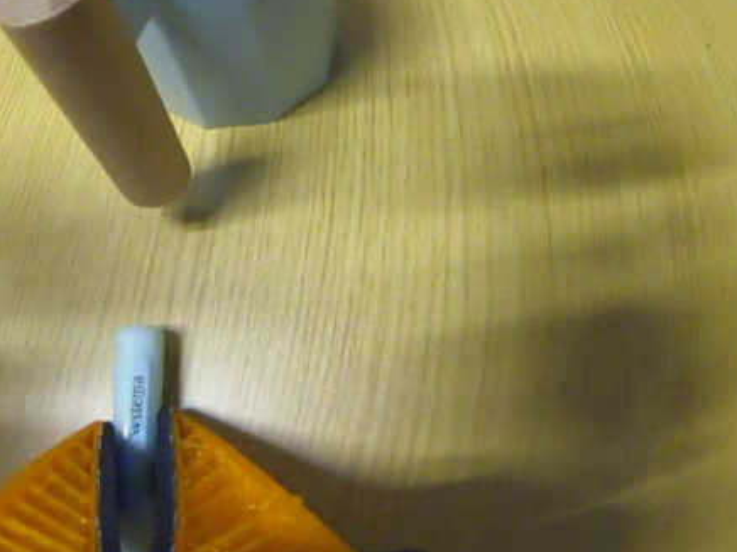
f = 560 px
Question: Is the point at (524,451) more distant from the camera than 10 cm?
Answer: Yep

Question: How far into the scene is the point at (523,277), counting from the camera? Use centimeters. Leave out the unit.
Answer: 16.2

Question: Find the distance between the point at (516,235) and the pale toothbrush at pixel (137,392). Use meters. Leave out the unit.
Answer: 0.121

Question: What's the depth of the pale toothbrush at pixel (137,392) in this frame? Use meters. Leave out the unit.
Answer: 0.133

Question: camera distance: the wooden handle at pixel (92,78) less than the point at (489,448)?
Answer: Yep

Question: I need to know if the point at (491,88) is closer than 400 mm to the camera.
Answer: Yep

